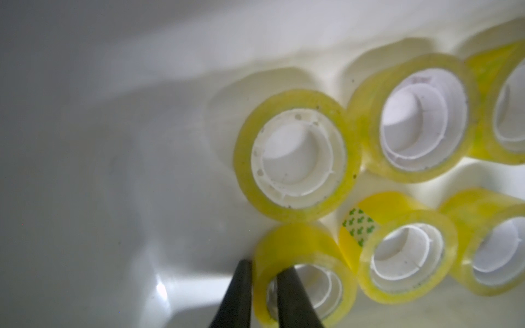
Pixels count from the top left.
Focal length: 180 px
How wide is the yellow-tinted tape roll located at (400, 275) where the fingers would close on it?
Maybe 4.6 cm.
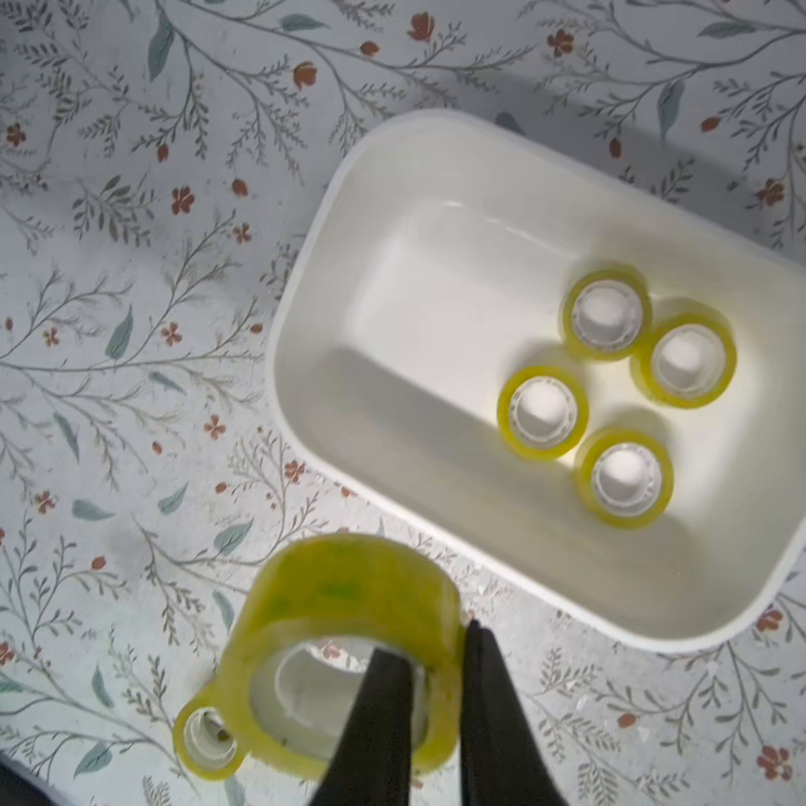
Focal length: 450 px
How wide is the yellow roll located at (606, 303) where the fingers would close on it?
Maybe 4.5 cm.
